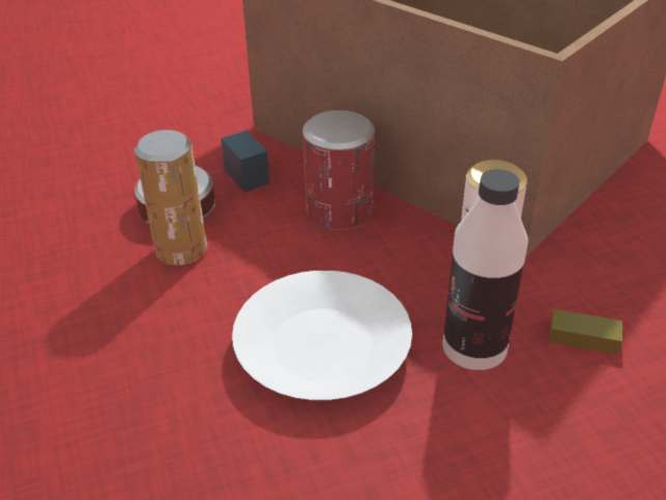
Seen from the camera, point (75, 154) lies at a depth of 96.4 centimetres.
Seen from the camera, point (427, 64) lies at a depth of 76.2 centimetres.
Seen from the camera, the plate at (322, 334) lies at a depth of 71.5 centimetres.
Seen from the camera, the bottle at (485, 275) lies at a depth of 61.5 centimetres.
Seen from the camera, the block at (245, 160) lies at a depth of 87.1 centimetres.
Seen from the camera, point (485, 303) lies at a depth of 63.4 centimetres.
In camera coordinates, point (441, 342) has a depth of 71.2 centimetres.
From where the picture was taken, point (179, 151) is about 71.9 centimetres away.
